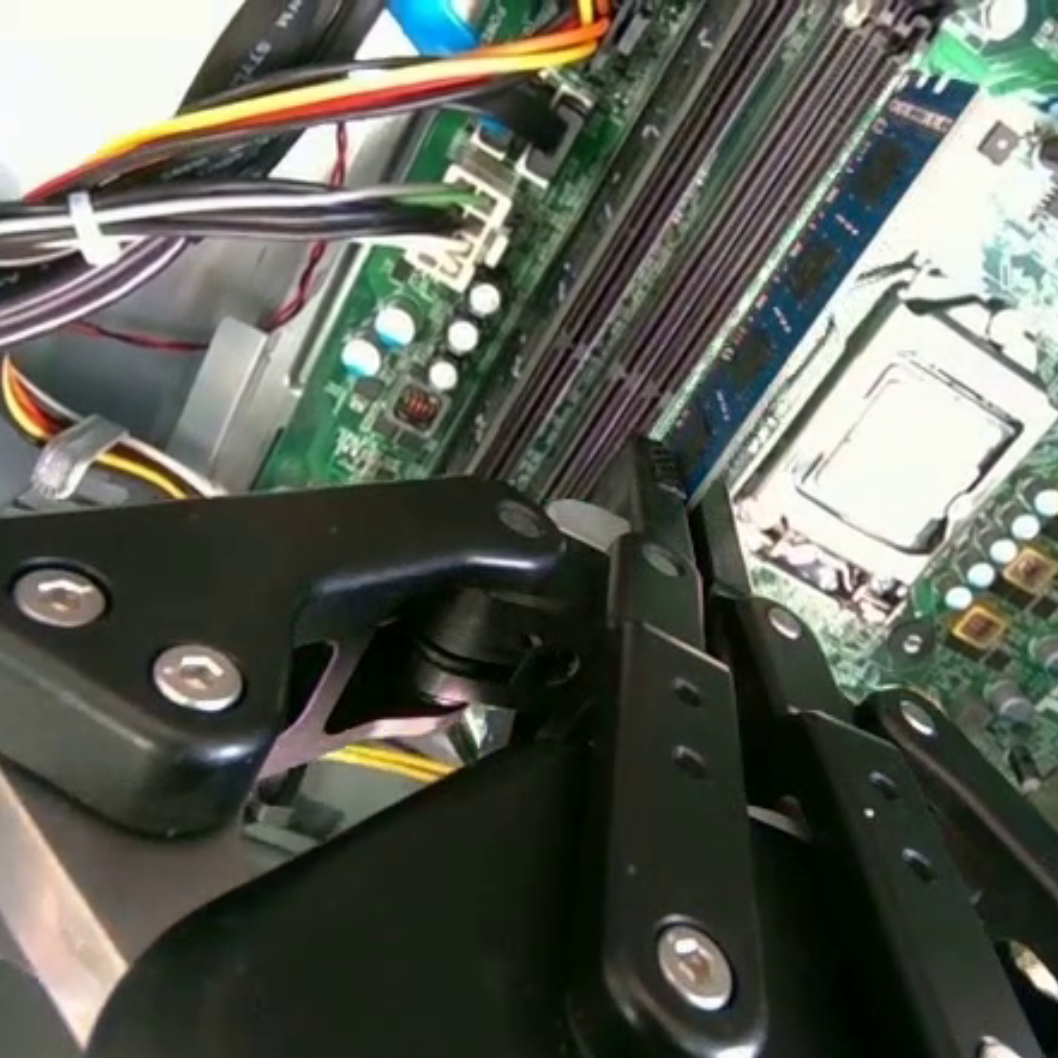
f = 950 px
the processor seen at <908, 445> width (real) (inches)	1.5
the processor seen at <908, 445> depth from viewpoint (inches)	8.0
